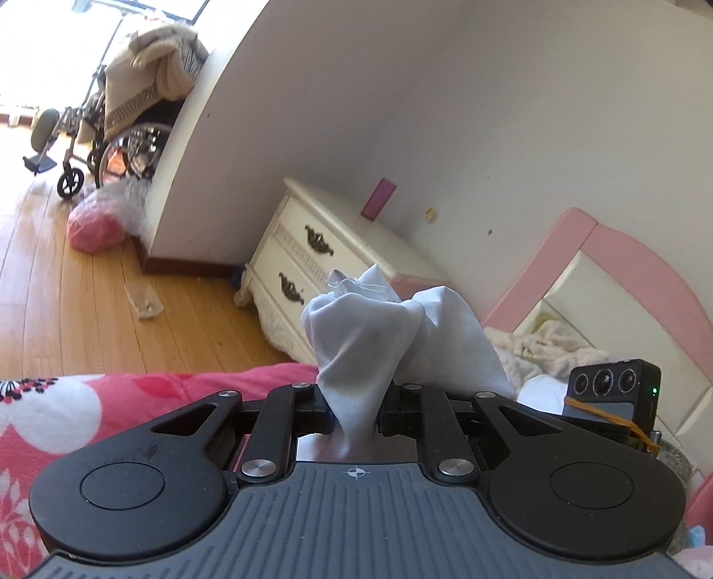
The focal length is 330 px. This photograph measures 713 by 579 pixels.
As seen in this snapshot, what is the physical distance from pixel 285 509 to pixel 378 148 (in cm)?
150.3

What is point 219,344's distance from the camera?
3.494 ft

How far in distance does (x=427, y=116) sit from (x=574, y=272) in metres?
0.86

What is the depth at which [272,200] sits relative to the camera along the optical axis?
1277mm

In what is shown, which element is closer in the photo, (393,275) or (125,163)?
(393,275)

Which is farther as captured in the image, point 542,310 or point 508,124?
point 508,124

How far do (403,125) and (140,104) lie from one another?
1099 mm

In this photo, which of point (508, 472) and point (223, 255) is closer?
point (508, 472)

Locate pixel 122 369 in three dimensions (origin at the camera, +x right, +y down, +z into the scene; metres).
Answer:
(-0.654, 0.206, 0.743)

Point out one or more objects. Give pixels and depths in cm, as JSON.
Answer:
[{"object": "pink flowered bedspread", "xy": [112, 401], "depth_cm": 24.3}, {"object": "cream nightstand", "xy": [321, 250], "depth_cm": 98.2}, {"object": "pink bag", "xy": [96, 227], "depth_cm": 94.7}, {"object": "wheelchair", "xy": [116, 138], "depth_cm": 99.1}, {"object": "white garment", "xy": [374, 339], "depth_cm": 11.0}, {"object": "fleecy blanket", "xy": [548, 352], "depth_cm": 74.9}]

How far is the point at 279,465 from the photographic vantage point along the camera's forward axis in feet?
0.20

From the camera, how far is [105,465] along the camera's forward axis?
0.05 meters

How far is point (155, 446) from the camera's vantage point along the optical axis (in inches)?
2.49

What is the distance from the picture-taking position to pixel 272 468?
2.42 inches

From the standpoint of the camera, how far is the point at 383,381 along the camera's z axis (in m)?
0.11

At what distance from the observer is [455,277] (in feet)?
3.86

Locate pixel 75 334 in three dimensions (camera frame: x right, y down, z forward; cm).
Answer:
(-82.0, 11.4, 70.7)

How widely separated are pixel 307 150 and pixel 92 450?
4.332 feet
